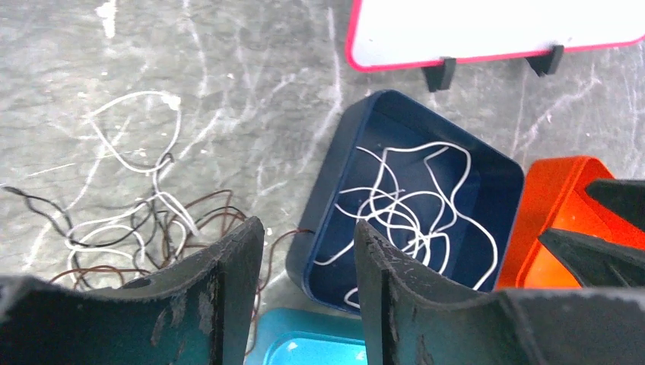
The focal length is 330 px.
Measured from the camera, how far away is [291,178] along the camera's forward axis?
0.990 feet

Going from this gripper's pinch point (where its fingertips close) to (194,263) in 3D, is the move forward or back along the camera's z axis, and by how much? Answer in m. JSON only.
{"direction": "back", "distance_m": 0.058}

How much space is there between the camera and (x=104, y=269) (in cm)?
25.1

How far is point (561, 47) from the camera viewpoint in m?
0.36

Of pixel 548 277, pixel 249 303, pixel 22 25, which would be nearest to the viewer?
pixel 249 303

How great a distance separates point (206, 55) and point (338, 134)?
0.13 metres

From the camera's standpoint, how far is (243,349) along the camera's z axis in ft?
0.37

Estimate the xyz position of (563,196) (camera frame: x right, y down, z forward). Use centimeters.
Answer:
(25.6, 1.3, 34.4)

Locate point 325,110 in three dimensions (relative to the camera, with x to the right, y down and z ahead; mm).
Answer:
(3, -70, 313)

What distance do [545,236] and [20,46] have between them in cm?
38.2

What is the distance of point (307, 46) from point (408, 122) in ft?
0.40

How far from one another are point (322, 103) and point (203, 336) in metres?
0.26

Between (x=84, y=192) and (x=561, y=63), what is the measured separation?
55.0cm

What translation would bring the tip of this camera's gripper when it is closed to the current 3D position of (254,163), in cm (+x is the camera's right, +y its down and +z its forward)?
(-5.3, -3.6, 14.1)

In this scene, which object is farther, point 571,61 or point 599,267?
point 571,61

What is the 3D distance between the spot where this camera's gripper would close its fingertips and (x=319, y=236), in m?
0.10

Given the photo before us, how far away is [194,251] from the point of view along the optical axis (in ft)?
0.90

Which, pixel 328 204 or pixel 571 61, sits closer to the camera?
pixel 328 204

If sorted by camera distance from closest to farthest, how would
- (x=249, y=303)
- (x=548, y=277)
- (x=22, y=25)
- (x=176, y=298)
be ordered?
(x=176, y=298) → (x=249, y=303) → (x=22, y=25) → (x=548, y=277)

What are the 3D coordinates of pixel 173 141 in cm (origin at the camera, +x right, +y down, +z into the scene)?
(-12.1, -3.5, 26.7)

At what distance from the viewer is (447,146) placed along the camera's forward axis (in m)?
0.35

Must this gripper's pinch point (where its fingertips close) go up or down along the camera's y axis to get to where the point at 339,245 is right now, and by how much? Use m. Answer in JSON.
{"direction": "down", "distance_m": 0.041}

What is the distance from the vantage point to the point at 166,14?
0.875ft

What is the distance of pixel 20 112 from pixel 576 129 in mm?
591

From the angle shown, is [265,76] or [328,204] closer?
[328,204]

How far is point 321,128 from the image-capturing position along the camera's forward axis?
0.31m

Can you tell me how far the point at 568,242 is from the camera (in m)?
0.19
